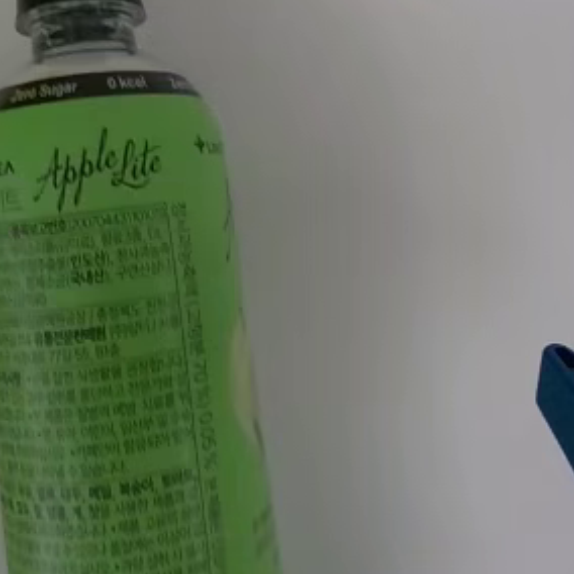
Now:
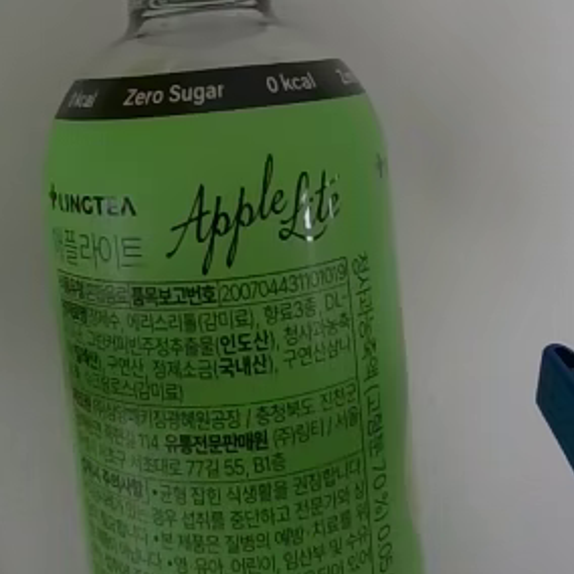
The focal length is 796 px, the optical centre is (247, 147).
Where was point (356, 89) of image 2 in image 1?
[187, 92]
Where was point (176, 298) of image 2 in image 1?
[40, 229]
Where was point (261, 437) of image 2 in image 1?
[101, 331]
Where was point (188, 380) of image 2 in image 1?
[49, 290]
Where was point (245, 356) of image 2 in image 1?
[88, 270]
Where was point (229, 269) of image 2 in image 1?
[76, 207]
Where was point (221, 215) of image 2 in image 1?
[70, 168]
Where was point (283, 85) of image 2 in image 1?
[120, 84]
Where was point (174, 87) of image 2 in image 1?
[43, 87]
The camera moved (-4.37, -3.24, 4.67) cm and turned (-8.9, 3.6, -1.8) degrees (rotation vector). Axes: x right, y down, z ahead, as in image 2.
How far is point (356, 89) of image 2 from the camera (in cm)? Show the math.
Same point in image 1: (187, 92)
Lens distortion: small
Corrected for the turn = (187, 92) rotated by (8.9, -3.6, 1.8) degrees = (138, -38)
Shift in x = 138 - 356 = -218 px
Pixels from centre = 138 - 247 = -109 px
Depth = (focal length * move right - pixels from centre * move ahead) / shift = (796 * (-4.37) - (-109) * 4.67) / (-218) = (-3478.52 - (-509.03)) / (-218) = -2969.49 / (-218) = 13.6 cm
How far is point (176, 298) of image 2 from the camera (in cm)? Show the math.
Same point in image 1: (40, 229)
Lens distortion: small
Corrected for the turn = (40, 229) rotated by (8.9, -3.6, 1.8) degrees = (-14, 98)
Shift in y = 98 - 298 = -200 px
Pixels from centre = 98 - 147 = -49 px
Depth = (focal length * move down - pixels from centre * move ahead) / shift = (796 * (-3.24) - (-49) * 4.67) / (-200) = (-2579.04 - (-228.83)) / (-200) = -2350.21 / (-200) = 11.8 cm
